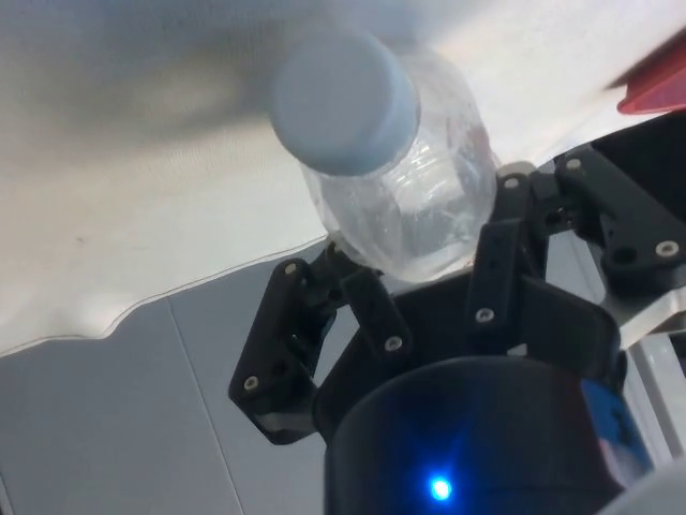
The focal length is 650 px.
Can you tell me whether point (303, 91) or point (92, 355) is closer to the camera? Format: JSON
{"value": "point (303, 91)"}

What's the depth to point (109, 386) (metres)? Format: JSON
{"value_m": 1.28}

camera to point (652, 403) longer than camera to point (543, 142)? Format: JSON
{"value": true}

